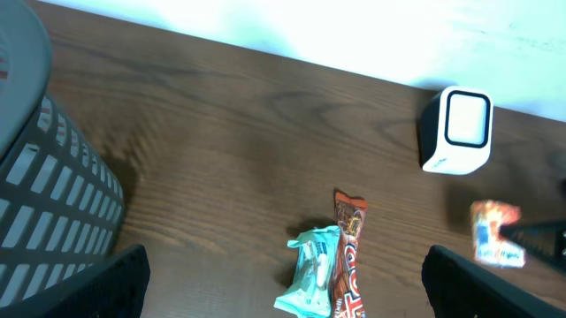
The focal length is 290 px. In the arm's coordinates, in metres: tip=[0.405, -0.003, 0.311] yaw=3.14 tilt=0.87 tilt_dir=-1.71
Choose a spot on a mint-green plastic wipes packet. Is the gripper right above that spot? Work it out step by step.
Mint-green plastic wipes packet: pixel (305, 301)
Where the gripper would land: (247, 275)
Gap right in the picture ≈ 0.070 m
Gap up in the picture ≈ -0.029 m
Picture right, in the arm's axes = (cos(yaw), sin(yaw)) = (cos(3.14), sin(3.14)) = (-1.000, 0.002)
Picture up, in the arm's axes = (-sin(yaw), cos(yaw)) = (-0.002, -1.000)
Move = gap right × picture right + gap up × picture up = 0.070 × (-1.000, 0.002) + (-0.029) × (-0.002, -1.000) = (-0.070, 0.029) m
Goal = tip + move = (0.405, -0.003) + (-0.070, 0.029) = (0.335, 0.026) m
Distance to move = √((-0.070)² + 0.029²) = 0.076 m
Lined up (within 0.02 m)? 0.076 ≥ 0.02, so no
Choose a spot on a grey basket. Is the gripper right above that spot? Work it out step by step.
Grey basket: pixel (62, 194)
Where the gripper would land: (247, 275)
Gap right in the picture ≈ -0.156 m
Gap up in the picture ≈ 0.056 m
Picture right, in the arm's axes = (cos(yaw), sin(yaw)) = (cos(3.14), sin(3.14)) = (-1.000, 0.002)
Picture up, in the arm's axes = (-sin(yaw), cos(yaw)) = (-0.002, -1.000)
Move = gap right × picture right + gap up × picture up = -0.156 × (-1.000, 0.002) + 0.056 × (-0.002, -1.000) = (0.156, -0.056) m
Goal = tip + move = (0.405, -0.003) + (0.156, -0.056) = (0.561, -0.059) m
Distance to move = √(0.156² + (-0.056)²) = 0.166 m
Lined up (within 0.02 m)? 0.166 ≥ 0.02, so no
